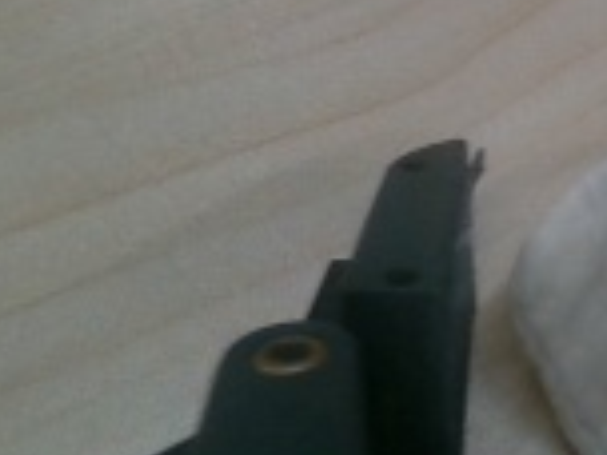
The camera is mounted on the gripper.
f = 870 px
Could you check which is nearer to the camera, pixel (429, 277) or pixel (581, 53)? pixel (429, 277)
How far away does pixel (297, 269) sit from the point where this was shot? 11.3 centimeters
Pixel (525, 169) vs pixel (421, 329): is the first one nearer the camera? no
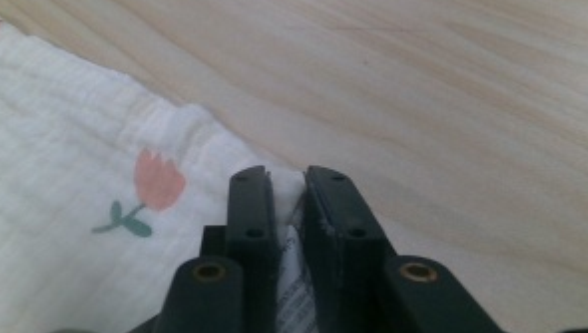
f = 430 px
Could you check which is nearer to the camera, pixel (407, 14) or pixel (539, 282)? pixel (539, 282)
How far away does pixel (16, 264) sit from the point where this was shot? 11.1 centimeters
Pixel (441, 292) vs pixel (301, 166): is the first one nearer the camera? yes
